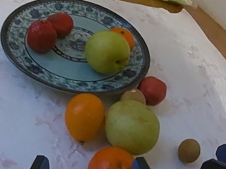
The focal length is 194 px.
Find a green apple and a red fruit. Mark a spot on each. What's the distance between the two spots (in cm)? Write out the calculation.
Green apple: at (107, 52), depth ≈ 17.1 cm
Red fruit: at (152, 90), depth ≈ 18.4 cm
Difference in the image plane ≈ 5.7 cm
Depth difference = 18.4 - 17.1 = 1.3 cm
Straight-line distance = √(difference in the image plane² + depth difference²) = √(5.7² + 1.3²) = 5.8 cm
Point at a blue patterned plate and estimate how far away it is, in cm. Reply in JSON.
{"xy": [16, 50], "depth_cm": 18.3}
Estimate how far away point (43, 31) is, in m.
0.177
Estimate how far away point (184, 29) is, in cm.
34.4
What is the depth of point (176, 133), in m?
0.196
